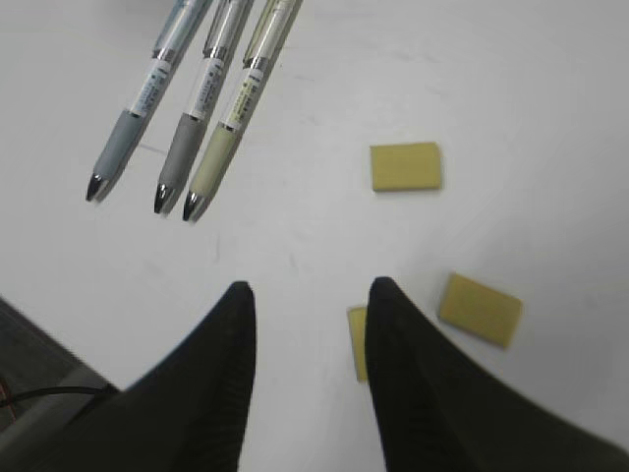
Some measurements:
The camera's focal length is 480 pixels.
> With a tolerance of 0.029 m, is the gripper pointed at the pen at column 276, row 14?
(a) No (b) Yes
a
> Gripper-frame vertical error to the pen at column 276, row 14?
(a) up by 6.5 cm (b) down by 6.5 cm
a
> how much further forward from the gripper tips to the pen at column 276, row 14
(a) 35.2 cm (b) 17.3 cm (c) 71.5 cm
b
